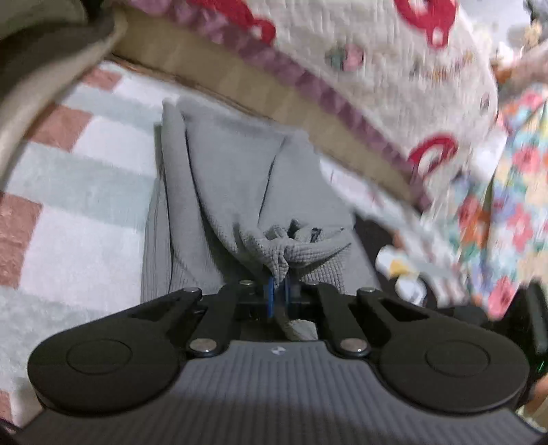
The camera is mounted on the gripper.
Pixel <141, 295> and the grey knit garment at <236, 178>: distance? Approximately 0.118 m.
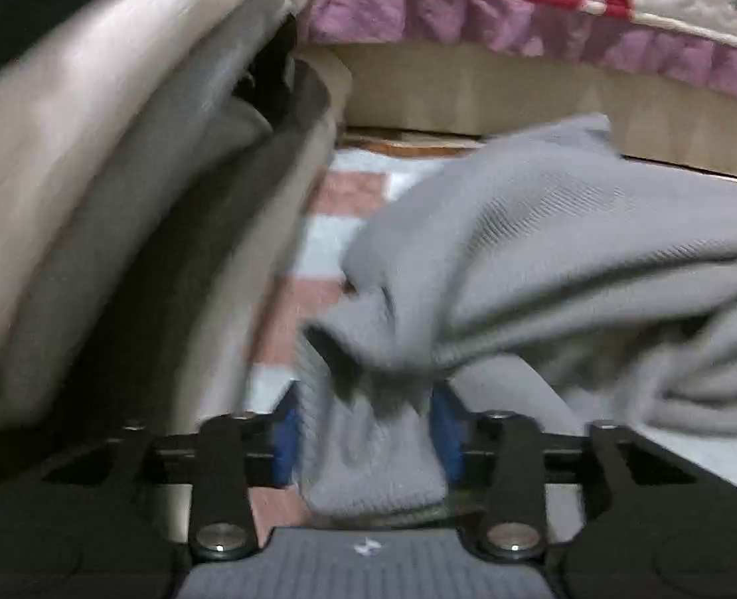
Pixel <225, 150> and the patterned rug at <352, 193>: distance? Approximately 0.153 m.
